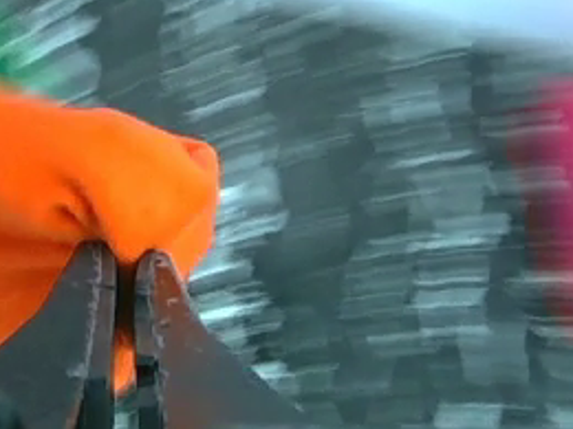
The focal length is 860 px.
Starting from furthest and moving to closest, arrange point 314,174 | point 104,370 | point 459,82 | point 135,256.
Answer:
point 459,82
point 314,174
point 135,256
point 104,370

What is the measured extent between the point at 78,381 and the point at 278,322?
54.3 cm

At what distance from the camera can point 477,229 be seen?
73.9 centimetres

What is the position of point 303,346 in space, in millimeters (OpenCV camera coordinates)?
(10, 93, 628)

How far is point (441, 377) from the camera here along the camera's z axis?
0.69 metres

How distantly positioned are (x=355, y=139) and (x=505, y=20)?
0.738 feet

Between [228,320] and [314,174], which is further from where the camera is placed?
[314,174]

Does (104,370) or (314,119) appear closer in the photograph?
(104,370)

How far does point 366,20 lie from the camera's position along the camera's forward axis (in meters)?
0.73

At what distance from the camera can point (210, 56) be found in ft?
2.11

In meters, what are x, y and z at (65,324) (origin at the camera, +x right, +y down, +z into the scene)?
(-0.026, 0.013, 0.099)

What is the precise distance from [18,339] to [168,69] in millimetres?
544

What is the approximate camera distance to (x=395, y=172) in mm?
709

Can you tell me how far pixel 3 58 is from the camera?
1.779 ft

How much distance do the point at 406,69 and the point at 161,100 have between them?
23.3 cm

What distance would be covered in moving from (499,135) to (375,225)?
6.52 inches

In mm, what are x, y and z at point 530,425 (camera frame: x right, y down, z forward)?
(9, 8, 36)

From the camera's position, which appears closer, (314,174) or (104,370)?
(104,370)

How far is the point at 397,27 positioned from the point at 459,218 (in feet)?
0.55

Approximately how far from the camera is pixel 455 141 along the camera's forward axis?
75.0 centimetres

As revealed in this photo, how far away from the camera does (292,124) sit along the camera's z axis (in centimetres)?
66.7

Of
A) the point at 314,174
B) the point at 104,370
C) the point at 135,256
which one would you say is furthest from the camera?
the point at 314,174

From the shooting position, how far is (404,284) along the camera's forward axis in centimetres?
68.8
